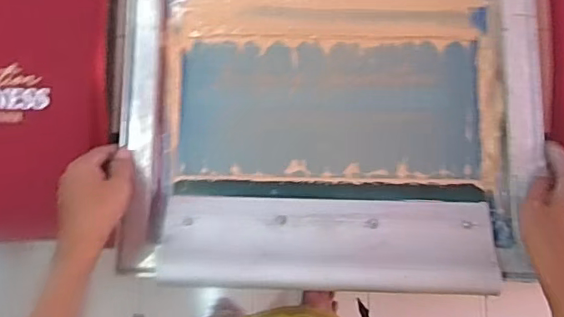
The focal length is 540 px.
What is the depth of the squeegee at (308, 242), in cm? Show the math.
Endpoints: (162, 238), (495, 246)
Actual size: about 36.1 cm
Apparent size = sqrt((495 - 162)^2 + (246 - 238)^2) = 333 px
Depth = focal length * actual size / apparent size = 540 * 36.1 / 333 = 58.5 cm
